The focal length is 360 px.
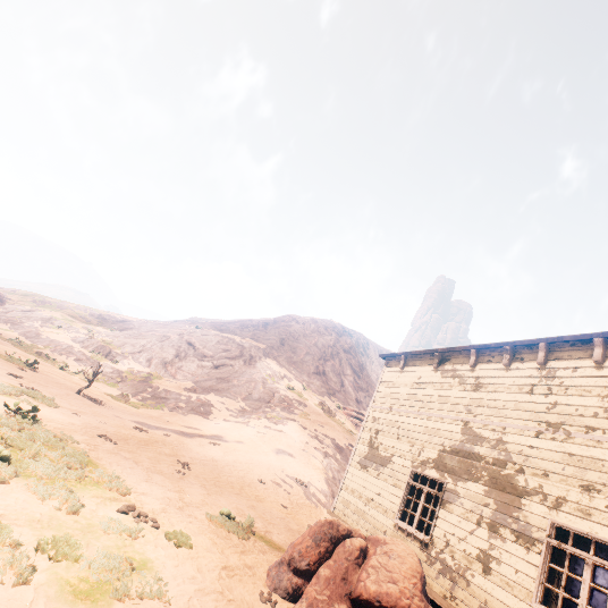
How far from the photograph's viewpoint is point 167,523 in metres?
7.49

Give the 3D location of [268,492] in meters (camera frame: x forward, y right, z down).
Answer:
(15.75, -1.63, 8.49)

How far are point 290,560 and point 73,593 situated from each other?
4.19 metres

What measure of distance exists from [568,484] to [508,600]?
7.94 feet

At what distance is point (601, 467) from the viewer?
669 cm

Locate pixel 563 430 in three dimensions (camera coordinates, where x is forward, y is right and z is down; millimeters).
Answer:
(7583, 5234, 2623)

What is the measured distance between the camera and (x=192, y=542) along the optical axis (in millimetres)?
7133

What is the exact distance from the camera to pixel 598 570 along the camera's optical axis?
45.5ft

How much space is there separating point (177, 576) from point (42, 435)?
564 centimetres

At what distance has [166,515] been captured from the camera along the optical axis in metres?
7.90

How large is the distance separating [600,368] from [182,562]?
8.90 m

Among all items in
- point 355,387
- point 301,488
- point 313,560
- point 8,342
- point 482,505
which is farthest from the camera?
point 355,387

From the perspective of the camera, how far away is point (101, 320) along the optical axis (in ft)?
176

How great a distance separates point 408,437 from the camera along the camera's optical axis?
11.3 metres

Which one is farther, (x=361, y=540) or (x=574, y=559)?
(x=574, y=559)

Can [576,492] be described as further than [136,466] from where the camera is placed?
No

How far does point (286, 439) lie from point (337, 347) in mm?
34217

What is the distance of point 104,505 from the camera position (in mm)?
6887

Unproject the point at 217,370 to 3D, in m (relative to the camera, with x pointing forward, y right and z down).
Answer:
(37.39, -9.21, 7.21)

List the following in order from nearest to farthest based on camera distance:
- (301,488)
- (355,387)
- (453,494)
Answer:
(453,494), (301,488), (355,387)

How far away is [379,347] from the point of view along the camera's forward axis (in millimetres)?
74538

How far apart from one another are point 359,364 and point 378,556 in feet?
175

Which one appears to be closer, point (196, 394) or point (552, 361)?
point (552, 361)
